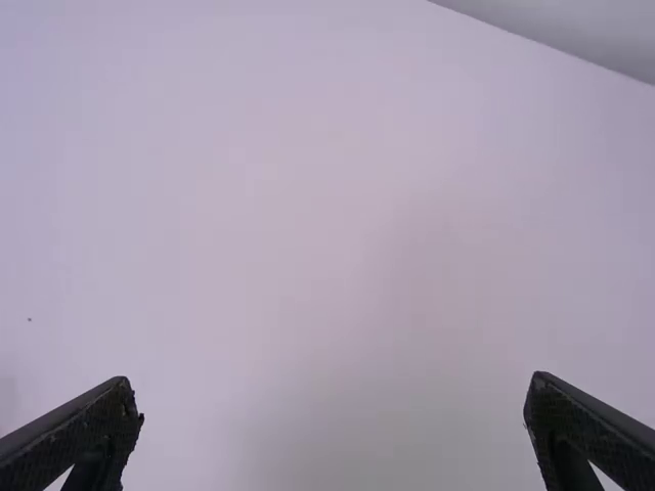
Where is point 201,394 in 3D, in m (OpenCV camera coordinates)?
(-0.063, 0.072, 0.199)

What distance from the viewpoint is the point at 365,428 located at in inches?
7.65

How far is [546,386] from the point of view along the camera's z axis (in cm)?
8.6

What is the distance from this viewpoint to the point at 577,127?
26.0 cm

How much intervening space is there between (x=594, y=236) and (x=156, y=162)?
0.27m

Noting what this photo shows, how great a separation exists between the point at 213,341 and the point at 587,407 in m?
0.17

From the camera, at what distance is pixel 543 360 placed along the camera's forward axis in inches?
8.13

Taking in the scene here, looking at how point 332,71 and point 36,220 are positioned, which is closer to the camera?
point 36,220

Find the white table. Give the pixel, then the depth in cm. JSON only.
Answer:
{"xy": [337, 409], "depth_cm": 19.7}

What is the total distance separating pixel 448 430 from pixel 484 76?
0.23 metres

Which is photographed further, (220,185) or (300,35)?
(300,35)

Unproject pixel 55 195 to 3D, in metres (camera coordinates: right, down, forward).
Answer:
(-0.162, -0.032, 0.236)

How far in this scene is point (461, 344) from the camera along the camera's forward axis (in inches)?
8.23

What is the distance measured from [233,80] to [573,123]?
0.23m

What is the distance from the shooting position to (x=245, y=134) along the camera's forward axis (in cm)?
25.3

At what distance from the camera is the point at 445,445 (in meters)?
0.19

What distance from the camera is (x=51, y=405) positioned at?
0.20 m

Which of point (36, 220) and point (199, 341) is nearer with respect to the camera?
point (199, 341)
